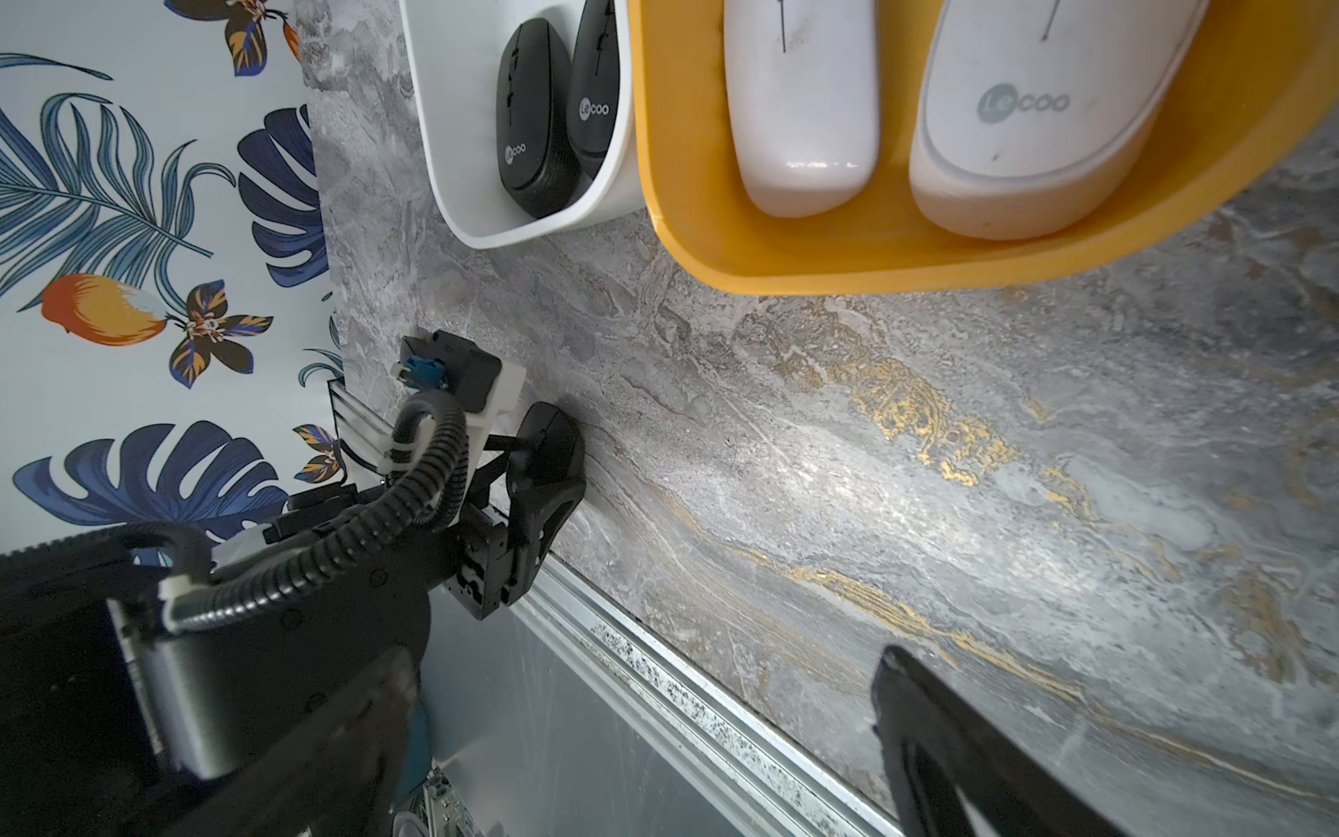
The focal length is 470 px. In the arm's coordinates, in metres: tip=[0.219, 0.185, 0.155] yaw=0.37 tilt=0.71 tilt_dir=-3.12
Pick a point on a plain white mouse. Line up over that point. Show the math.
Plain white mouse: pixel (802, 47)
Where the gripper would land: (866, 466)
Error right in the image: about -0.026 m
Error up in the image: about 0.147 m
Image right, in the arm's axes = (cos(yaw), sin(yaw)) = (cos(0.37), sin(0.37)) = (0.932, 0.362)
Image up, in the arm's axes = (-sin(yaw), cos(yaw)) = (-0.362, 0.932)
Move = error right * image right + error up * image up = -0.026 * (0.932, 0.362) + 0.147 * (-0.362, 0.932) = (-0.077, 0.128) m
Target = tip + move = (0.219, 0.185) + (-0.077, 0.128) = (0.142, 0.313) m
Distance to move = sqrt((-0.077)^2 + 0.128^2) = 0.149 m
Already lined up (within 0.02 m)? 0.149 >= 0.02, so no
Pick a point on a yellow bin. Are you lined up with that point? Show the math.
Yellow bin: pixel (1178, 187)
Where the gripper would land: (866, 466)
Error right in the image: about 0.069 m
Error up in the image: about 0.091 m
Image right, in the arm's axes = (cos(yaw), sin(yaw)) = (cos(0.37), sin(0.37)) = (0.932, 0.362)
Image up, in the arm's axes = (-sin(yaw), cos(yaw)) = (-0.362, 0.932)
Move = error right * image right + error up * image up = 0.069 * (0.932, 0.362) + 0.091 * (-0.362, 0.932) = (0.031, 0.110) m
Target = tip + move = (0.219, 0.185) + (0.031, 0.110) = (0.250, 0.295) m
Distance to move = sqrt(0.031^2 + 0.110^2) = 0.114 m
Lined up (within 0.02 m)? 0.114 >= 0.02, so no
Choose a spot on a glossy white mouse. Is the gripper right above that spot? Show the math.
Glossy white mouse: pixel (1048, 77)
Where the gripper would land: (866, 466)
Error right in the image: about 0.043 m
Error up in the image: about 0.123 m
Image right, in the arm's axes = (cos(yaw), sin(yaw)) = (cos(0.37), sin(0.37)) = (0.932, 0.362)
Image up, in the arm's axes = (-sin(yaw), cos(yaw)) = (-0.362, 0.932)
Move = error right * image right + error up * image up = 0.043 * (0.932, 0.362) + 0.123 * (-0.362, 0.932) = (-0.004, 0.130) m
Target = tip + move = (0.219, 0.185) + (-0.004, 0.130) = (0.215, 0.315) m
Distance to move = sqrt((-0.004)^2 + 0.130^2) = 0.130 m
Lined up (within 0.02 m)? 0.130 >= 0.02, so no
